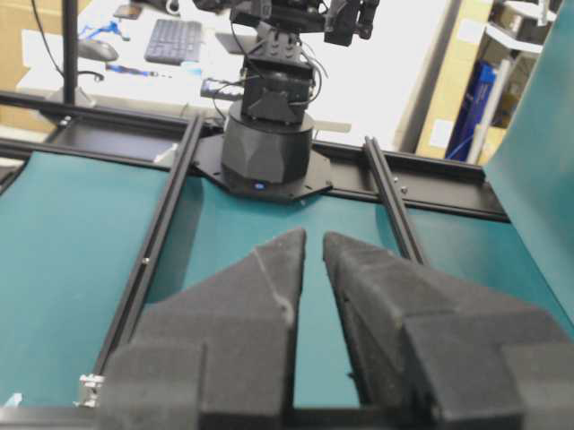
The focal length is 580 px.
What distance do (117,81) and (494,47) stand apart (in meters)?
2.29

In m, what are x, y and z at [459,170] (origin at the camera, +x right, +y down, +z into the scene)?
(0.304, -0.091, 1.006)

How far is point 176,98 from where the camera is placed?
124.8 centimetres

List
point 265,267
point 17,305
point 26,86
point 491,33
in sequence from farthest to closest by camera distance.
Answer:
point 491,33 > point 26,86 > point 17,305 > point 265,267

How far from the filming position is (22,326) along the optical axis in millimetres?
520

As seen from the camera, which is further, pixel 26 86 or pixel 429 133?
pixel 429 133

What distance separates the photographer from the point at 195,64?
1460 millimetres

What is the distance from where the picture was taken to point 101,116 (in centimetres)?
93.8

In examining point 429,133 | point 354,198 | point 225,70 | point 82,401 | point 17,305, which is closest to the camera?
point 82,401

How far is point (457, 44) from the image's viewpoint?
273.6cm

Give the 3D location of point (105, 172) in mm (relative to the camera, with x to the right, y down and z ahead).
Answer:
(-242, -69, 791)

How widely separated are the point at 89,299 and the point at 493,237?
559mm

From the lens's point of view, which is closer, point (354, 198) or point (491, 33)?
point (354, 198)

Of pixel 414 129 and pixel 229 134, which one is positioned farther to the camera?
pixel 414 129

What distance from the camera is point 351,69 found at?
2877 mm

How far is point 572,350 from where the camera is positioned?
0.08m

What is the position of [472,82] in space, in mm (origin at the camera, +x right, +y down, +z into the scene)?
(989, -738, 3053)

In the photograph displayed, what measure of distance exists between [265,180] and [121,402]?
749 mm

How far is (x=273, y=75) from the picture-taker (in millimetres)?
776

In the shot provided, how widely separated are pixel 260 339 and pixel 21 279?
55.7 centimetres

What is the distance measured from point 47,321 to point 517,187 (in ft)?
2.23

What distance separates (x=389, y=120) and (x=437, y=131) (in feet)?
0.81

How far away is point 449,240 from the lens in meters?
0.80
